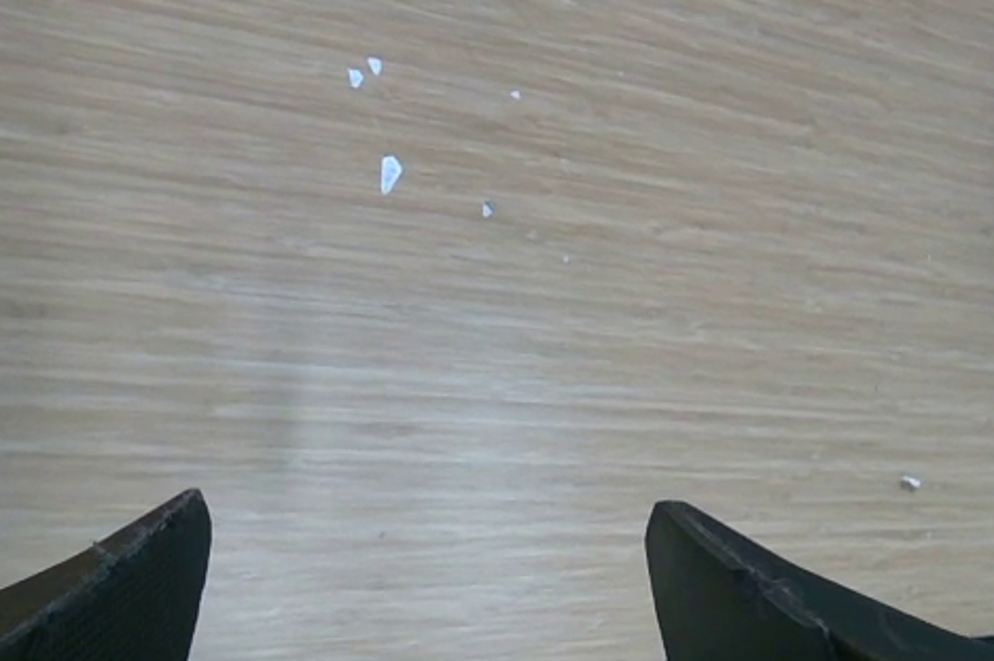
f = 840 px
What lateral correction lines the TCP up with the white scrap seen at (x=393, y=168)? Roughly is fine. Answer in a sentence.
That's 20 mm to the left.
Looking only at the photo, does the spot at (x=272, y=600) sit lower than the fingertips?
Yes.
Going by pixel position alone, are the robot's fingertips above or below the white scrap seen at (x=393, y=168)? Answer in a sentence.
The robot's fingertips appear below the white scrap seen at (x=393, y=168) in the frame.
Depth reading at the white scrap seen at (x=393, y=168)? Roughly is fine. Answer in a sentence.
It's 355 mm away.
